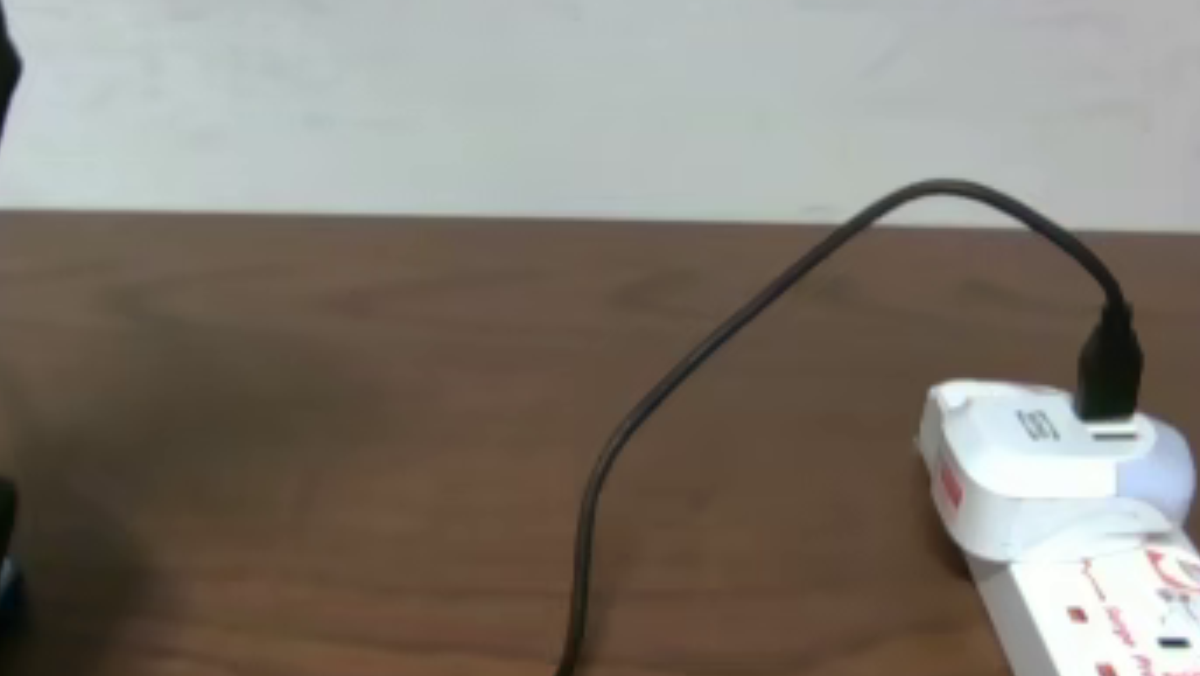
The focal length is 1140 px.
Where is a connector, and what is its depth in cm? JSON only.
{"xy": [1107, 397], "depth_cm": 32.7}
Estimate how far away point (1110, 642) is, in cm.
29.7
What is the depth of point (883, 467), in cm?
41.4
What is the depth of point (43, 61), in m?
0.575
